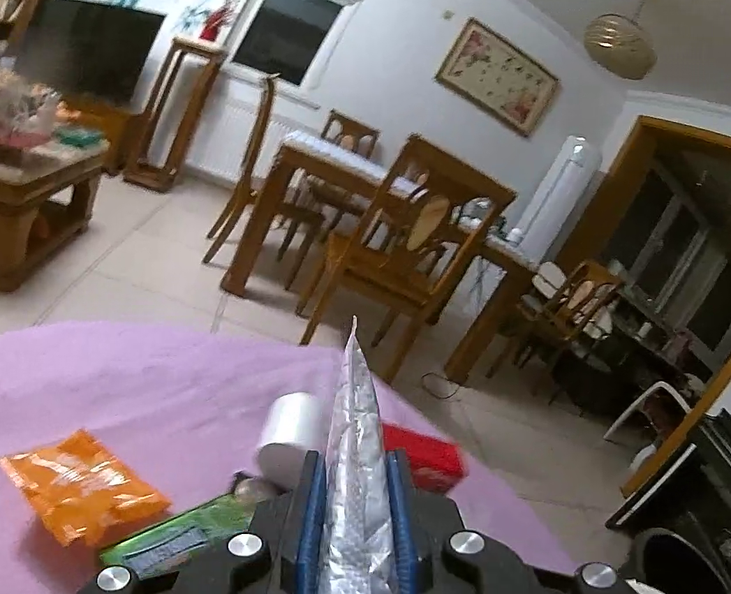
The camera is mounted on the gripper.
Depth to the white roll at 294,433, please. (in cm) 24.4 centimeters
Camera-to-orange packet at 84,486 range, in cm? 15.0 centimeters
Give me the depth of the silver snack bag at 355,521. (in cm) 7.6 centimeters
